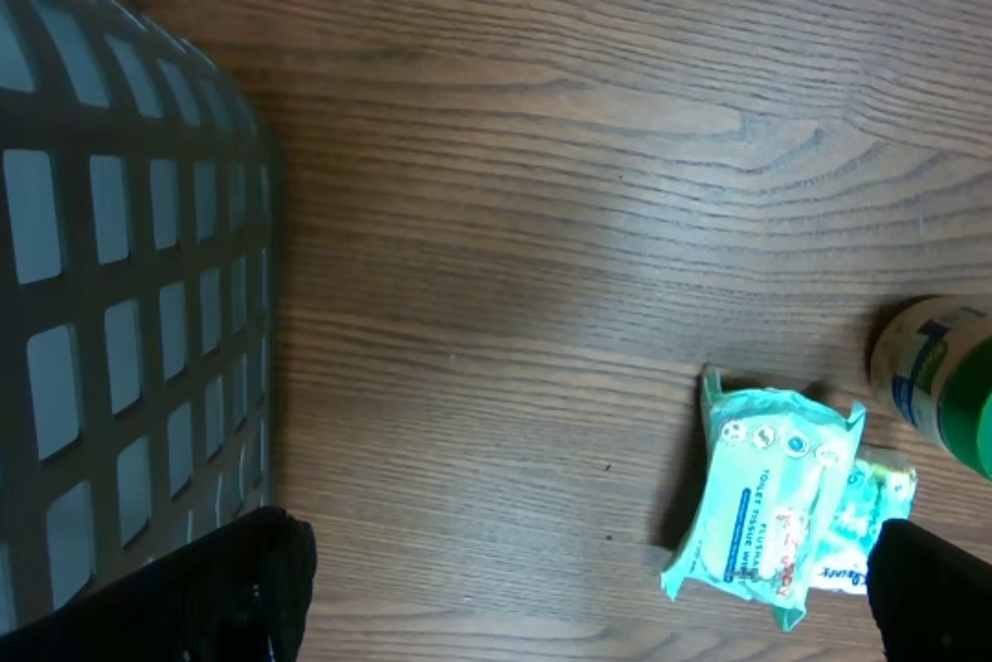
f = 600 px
- fingertip-to-grey basket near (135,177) lateral offset: Left 105 mm.
- end effector to the grey basket axial: 70 mm.
- up-down alignment to the grey basket, tool frame: Up 44 mm.
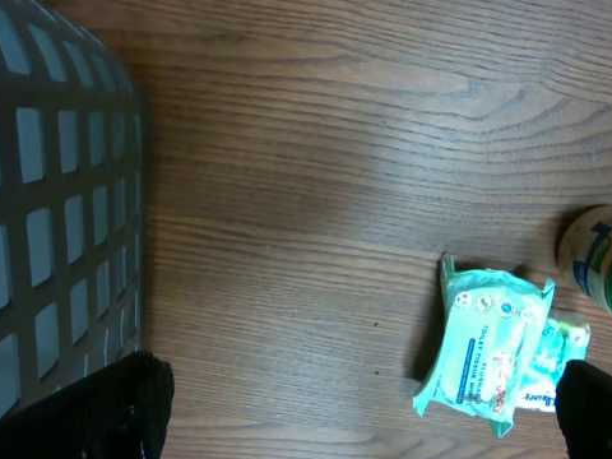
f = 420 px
- fingertip-to-grey basket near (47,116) lateral offset: Left 105 mm.
- end effector to the grey basket axial: 71 mm.
- up-down alignment to the grey basket, tool frame: Up 46 mm.
